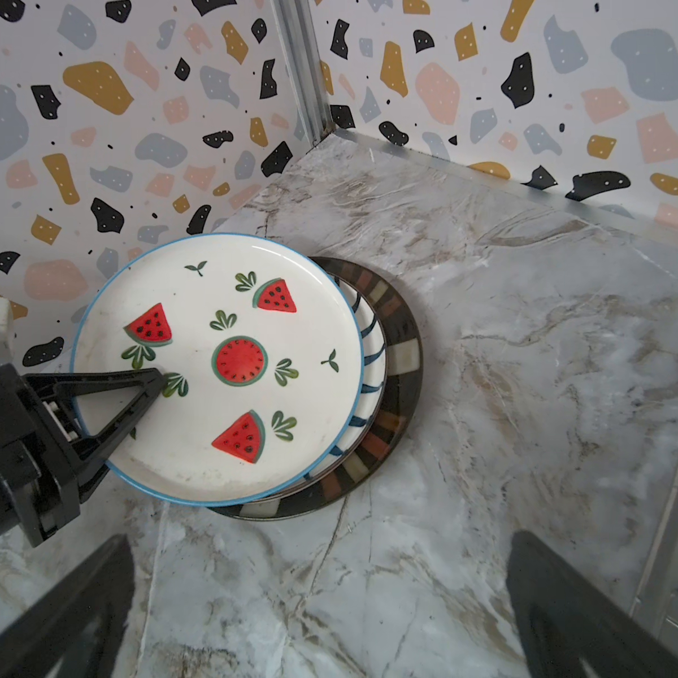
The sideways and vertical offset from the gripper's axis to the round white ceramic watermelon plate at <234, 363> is 0.071 meters left and 0.062 meters down.
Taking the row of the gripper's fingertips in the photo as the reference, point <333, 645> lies below it.
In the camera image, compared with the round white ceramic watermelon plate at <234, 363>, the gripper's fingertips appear lower.
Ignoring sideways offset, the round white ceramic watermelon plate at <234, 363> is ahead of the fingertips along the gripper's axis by 0.194 meters.
